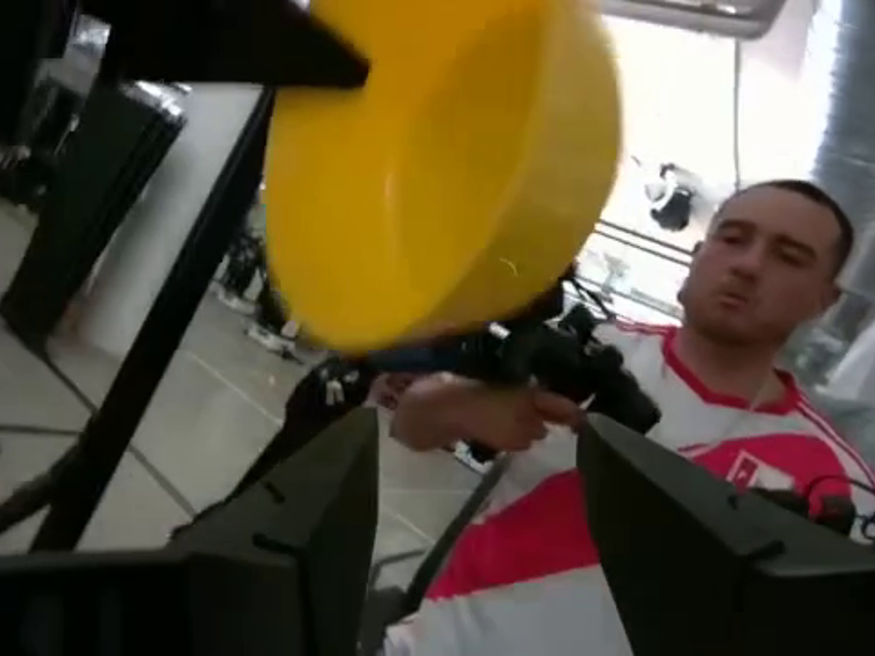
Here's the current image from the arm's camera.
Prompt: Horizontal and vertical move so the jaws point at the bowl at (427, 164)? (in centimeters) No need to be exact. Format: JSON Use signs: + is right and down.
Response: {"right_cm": -1, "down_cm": -4}

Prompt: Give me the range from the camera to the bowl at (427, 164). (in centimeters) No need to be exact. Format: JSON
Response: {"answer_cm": 20}

